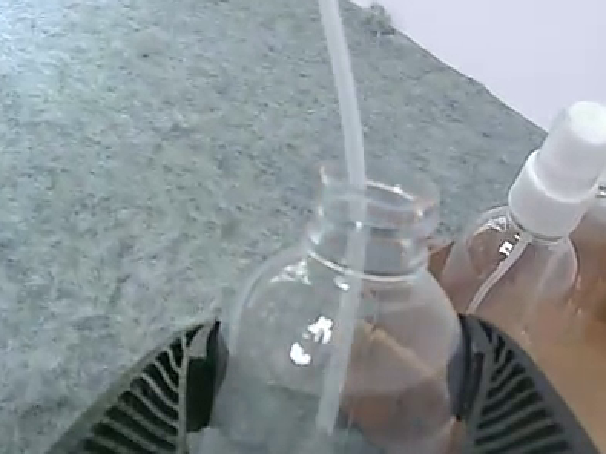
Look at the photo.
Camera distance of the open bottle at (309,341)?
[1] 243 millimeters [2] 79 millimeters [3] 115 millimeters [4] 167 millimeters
3
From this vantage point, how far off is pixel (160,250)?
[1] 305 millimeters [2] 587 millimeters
1
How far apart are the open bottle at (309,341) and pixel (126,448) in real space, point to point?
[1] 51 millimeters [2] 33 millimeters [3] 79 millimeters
2
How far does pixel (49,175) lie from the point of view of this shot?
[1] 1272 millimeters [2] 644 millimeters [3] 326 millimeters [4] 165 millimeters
3
